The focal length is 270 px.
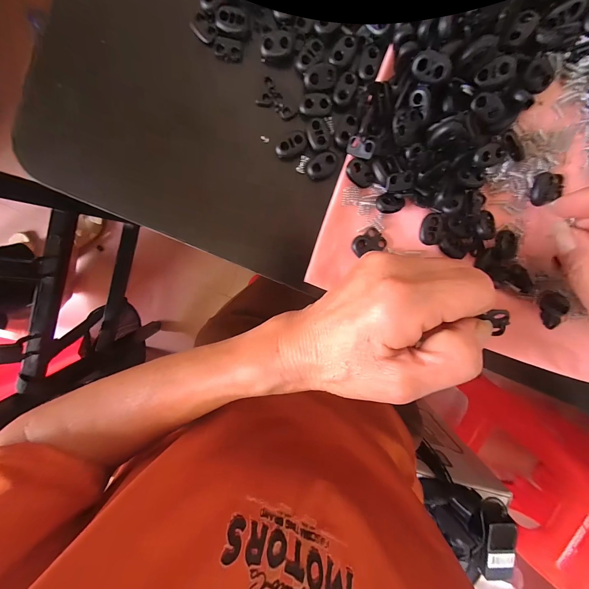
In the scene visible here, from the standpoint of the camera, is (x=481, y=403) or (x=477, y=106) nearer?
(x=477, y=106)

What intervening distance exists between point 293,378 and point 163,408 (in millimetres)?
95

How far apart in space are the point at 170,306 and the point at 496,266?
1.030m

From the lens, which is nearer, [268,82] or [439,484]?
[268,82]

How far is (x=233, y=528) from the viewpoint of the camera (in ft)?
0.501

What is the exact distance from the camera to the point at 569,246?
16.1 centimetres

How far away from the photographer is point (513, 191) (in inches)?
7.52

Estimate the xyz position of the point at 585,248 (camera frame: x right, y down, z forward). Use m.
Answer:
(0.163, -0.026, 0.152)

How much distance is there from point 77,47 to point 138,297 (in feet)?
2.837

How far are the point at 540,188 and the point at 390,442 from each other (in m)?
0.273

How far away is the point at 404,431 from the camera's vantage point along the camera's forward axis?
34.5 centimetres

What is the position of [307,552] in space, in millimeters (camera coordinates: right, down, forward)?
(8, 155, 163)

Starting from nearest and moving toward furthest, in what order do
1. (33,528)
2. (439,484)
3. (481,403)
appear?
(33,528) < (439,484) < (481,403)

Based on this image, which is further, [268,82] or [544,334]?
[544,334]

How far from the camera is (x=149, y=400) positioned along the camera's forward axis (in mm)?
183

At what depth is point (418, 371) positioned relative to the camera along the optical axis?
0.122 meters

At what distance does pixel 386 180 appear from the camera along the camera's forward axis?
6.98 inches

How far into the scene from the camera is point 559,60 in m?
0.173

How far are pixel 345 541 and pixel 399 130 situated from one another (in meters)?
0.264

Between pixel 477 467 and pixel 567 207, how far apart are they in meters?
0.718

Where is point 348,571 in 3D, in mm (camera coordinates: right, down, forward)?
(33, 170, 167)

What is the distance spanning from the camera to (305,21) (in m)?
0.176

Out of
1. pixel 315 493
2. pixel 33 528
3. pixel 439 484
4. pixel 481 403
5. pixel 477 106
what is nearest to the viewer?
pixel 33 528
